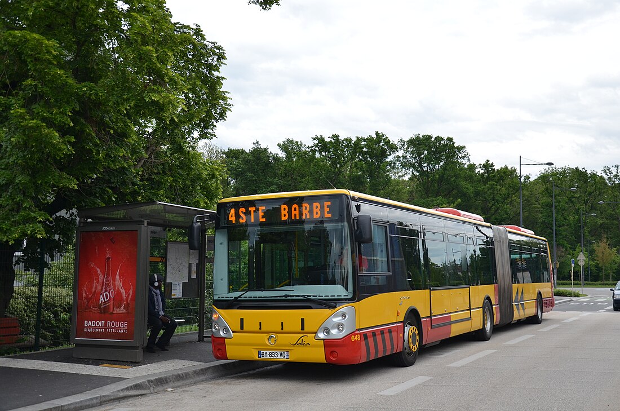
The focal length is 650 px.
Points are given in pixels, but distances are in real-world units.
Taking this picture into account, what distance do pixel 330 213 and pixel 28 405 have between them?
4949 mm

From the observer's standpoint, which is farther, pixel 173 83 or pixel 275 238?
pixel 173 83

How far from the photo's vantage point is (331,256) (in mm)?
10016

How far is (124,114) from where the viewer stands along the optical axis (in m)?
13.1

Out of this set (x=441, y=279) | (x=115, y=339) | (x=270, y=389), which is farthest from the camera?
(x=441, y=279)

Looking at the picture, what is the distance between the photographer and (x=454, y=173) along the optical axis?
65.6 metres

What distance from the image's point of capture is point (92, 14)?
473 inches

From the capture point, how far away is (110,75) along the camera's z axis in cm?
1220

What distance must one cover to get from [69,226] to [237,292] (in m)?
5.24

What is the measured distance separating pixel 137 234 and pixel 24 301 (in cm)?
366

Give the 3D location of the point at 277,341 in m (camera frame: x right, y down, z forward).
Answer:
(-0.50, 2.10, 10.09)

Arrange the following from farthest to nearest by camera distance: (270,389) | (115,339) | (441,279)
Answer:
(441,279)
(115,339)
(270,389)

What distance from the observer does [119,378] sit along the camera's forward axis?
9.70 meters

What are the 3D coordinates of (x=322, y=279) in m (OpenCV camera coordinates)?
(0.19, 1.14, 10.02)

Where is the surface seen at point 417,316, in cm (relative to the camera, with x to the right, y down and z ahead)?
(202, 209, 1232)

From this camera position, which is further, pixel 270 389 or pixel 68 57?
pixel 68 57

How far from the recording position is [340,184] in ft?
200

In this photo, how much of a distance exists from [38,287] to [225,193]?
176ft

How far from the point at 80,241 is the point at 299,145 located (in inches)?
2436

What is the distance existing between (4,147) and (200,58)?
6.07 metres

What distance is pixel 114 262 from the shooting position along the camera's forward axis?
38.5 ft

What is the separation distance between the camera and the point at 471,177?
2603 inches

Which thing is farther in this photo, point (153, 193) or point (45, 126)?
point (153, 193)
